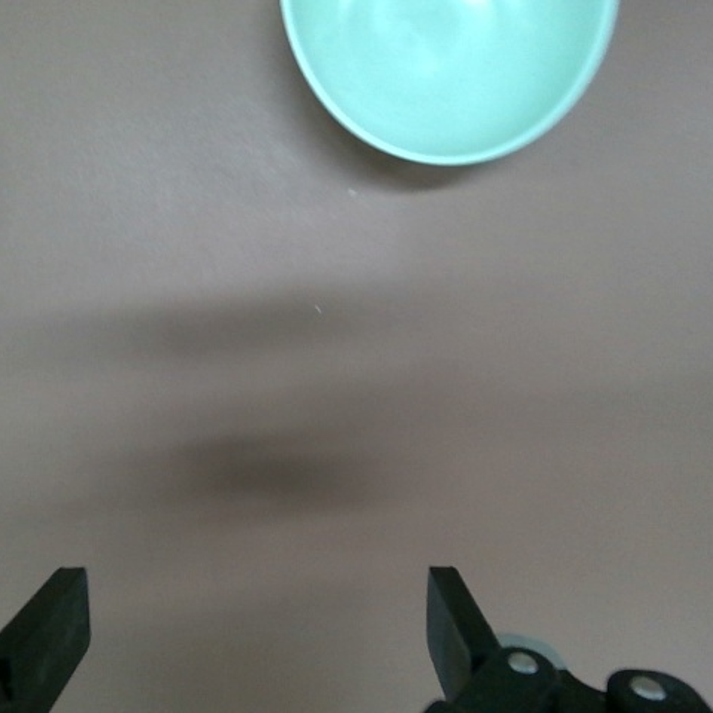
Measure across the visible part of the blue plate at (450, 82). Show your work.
Real span ~ 11.5 cm
Edges: (308, 82), (588, 82)
Span in pixels = 588 - 308 = 280 px
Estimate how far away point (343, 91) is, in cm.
25.4
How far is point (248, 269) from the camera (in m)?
0.290
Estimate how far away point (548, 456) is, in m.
0.325
